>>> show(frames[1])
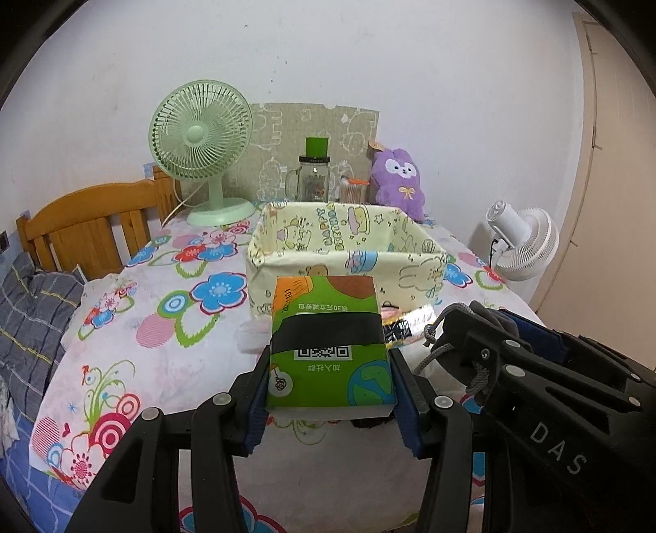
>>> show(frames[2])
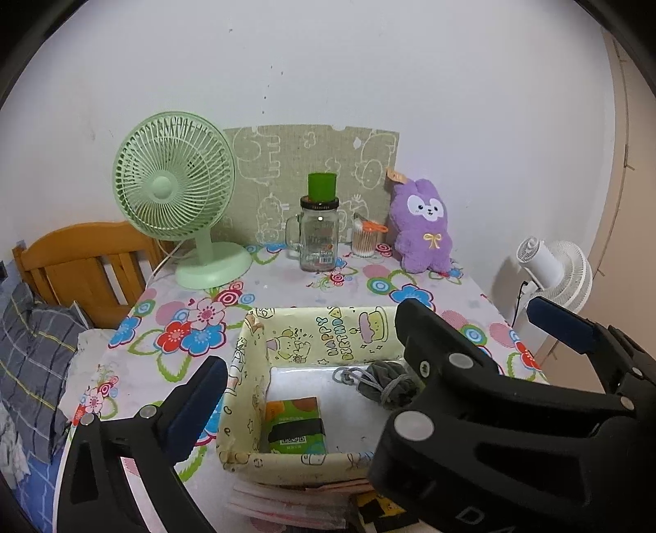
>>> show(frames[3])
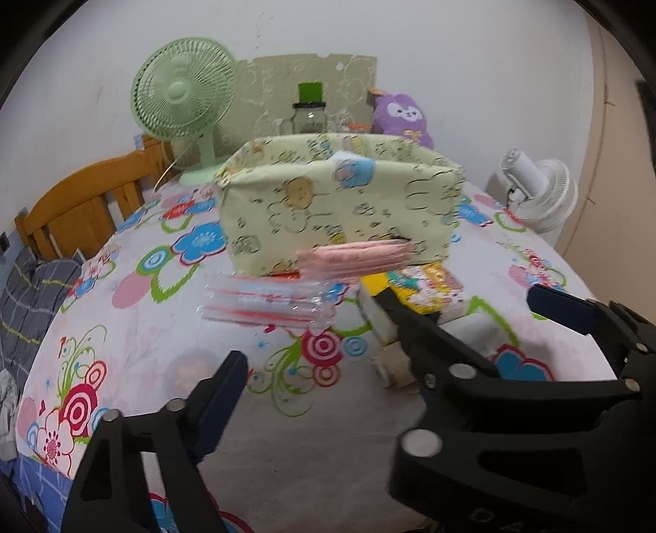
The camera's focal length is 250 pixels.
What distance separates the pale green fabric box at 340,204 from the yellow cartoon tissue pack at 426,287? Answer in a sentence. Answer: I get 87 mm.
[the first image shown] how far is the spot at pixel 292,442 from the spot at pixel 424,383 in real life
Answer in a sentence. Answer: My estimate is 136 mm.
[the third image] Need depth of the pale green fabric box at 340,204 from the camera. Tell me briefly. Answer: Estimated at 176 mm.
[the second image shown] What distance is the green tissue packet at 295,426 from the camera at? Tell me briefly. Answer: 207 mm from the camera.
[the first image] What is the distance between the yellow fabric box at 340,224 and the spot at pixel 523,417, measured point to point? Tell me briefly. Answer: Roughly 333 mm.
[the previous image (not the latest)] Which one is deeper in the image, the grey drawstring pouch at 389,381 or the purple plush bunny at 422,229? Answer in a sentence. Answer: The more distant is the purple plush bunny.
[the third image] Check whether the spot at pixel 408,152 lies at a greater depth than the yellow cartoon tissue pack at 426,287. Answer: Yes.
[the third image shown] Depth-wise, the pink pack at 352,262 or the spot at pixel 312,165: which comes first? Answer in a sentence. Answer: The spot at pixel 312,165 is closest.
